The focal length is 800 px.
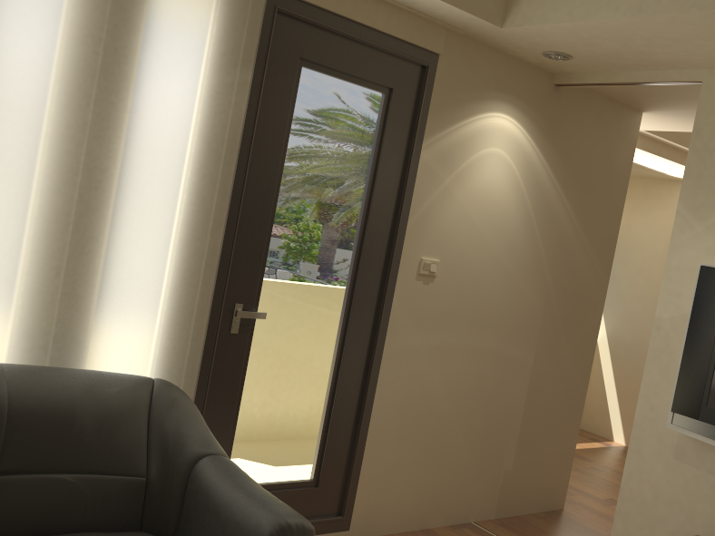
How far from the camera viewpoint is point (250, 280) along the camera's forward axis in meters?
3.50

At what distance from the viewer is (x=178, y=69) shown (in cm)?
309

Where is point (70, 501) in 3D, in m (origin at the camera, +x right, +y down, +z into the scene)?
(-0.93, 0.75, 2.63)

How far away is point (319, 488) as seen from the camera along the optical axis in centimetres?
393

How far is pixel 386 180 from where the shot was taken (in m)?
3.88

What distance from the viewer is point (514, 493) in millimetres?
4870

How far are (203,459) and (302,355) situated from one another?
100 cm

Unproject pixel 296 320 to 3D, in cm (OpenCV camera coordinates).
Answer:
(-28, 24, 372)

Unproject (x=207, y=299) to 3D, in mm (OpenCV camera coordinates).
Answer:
(-619, 131, 3331)

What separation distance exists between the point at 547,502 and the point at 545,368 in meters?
0.91

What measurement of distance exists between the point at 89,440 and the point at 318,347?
4.48 feet

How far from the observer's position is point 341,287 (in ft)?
12.7

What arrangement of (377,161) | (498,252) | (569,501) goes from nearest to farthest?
(377,161)
(498,252)
(569,501)

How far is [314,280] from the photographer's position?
3750 mm

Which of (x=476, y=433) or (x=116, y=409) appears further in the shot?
(x=476, y=433)

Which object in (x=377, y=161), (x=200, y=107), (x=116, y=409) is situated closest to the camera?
(x=116, y=409)

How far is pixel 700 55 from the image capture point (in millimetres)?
3575

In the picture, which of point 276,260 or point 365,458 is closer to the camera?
point 276,260

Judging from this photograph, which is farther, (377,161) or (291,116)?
(377,161)

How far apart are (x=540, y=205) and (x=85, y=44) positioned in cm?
269

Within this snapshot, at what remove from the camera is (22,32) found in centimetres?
272

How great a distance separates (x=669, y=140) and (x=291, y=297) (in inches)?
142

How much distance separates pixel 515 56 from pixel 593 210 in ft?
3.92
